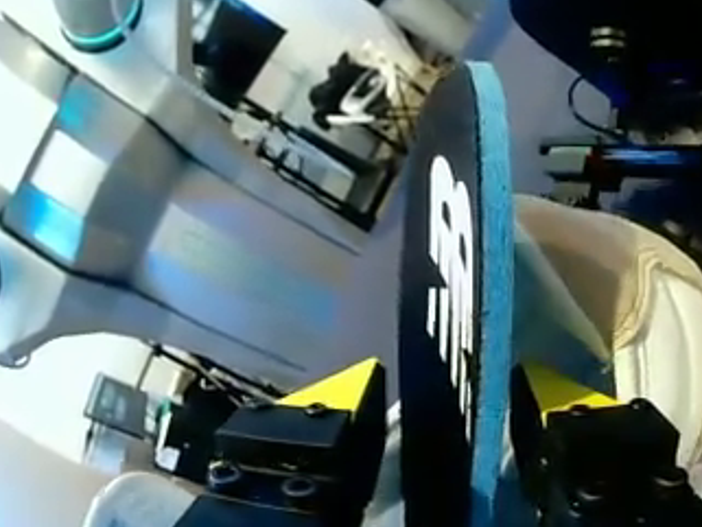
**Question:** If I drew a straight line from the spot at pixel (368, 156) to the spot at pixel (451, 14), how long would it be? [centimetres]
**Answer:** 146.0

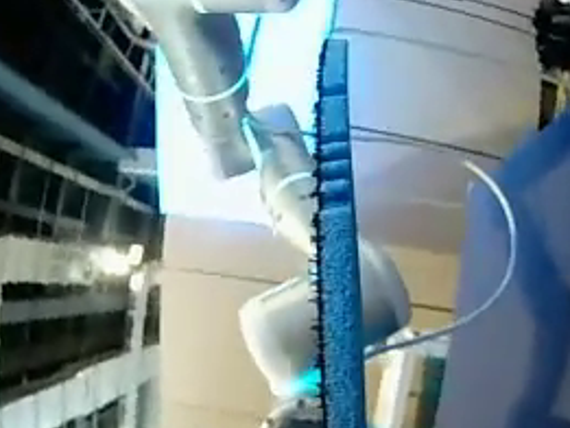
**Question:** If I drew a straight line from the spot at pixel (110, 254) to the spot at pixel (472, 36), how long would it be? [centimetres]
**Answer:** 594.3

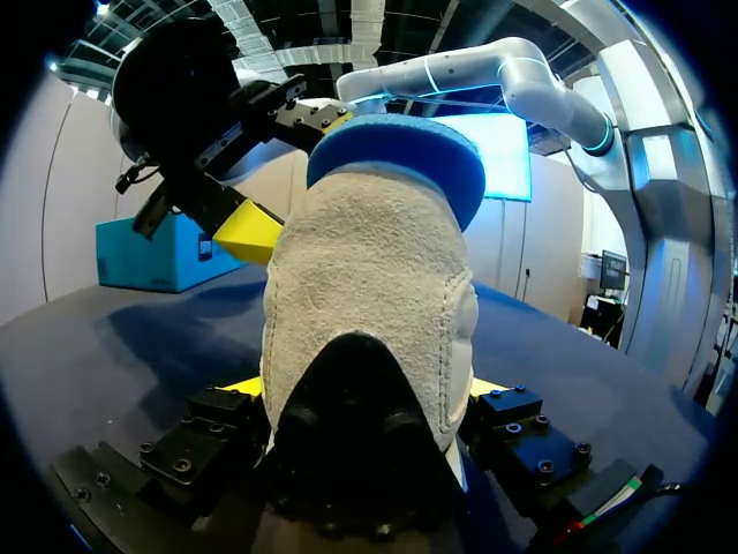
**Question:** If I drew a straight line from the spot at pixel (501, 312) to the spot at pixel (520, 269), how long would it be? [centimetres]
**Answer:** 217.8

